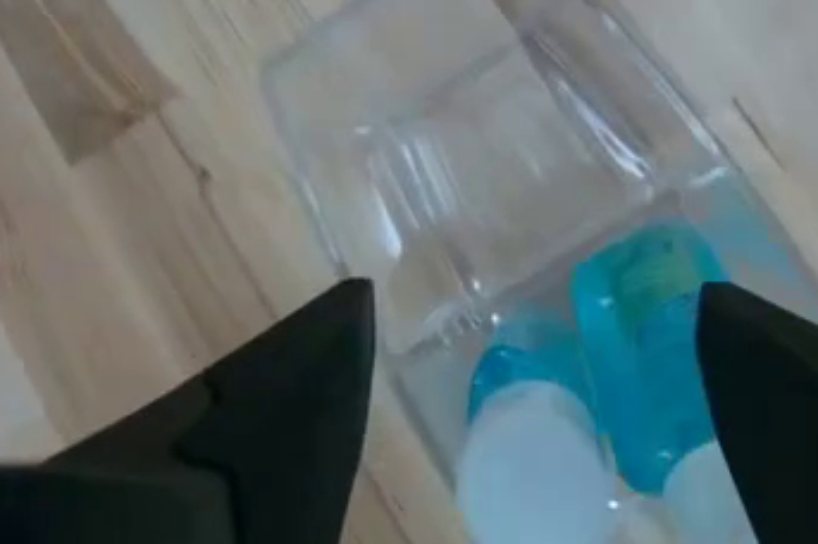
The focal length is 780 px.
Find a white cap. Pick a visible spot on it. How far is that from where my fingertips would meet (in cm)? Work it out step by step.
Where the fingertips would meet: at (537, 312), depth ~ 10.9 cm
White cap: at (535, 476), depth ~ 12.2 cm
Ahead = object depth - fingertip depth = 12.2 - 10.9 = 1.3 cm
Right of the fingertips ~ 0.1 cm
Down from the fingertips ~ 2.8 cm
Straight-line distance = sqrt(ahead**2 + right**2 + down**2) = sqrt(1.3**2 + 0.1**2 + 2.8**2) = 3.1 cm
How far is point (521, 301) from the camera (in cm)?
20.9
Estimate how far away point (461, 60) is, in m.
0.213
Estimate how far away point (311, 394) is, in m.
0.077
